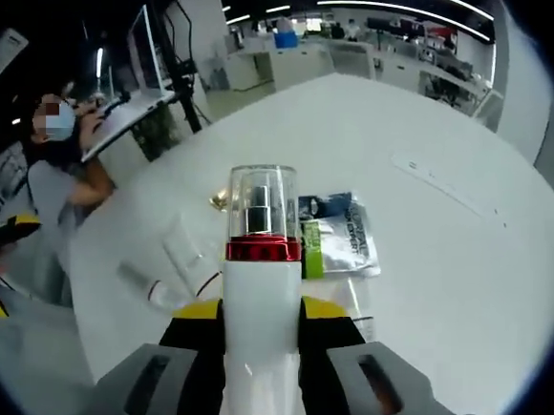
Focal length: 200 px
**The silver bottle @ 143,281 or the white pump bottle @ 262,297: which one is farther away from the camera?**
the silver bottle

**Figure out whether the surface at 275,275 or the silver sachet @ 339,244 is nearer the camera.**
the surface at 275,275

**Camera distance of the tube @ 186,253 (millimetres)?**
241 mm

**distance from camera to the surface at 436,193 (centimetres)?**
25.0 cm

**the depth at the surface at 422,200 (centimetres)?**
24.5 cm

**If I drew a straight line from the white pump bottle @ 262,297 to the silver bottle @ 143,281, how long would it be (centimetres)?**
18.2 cm

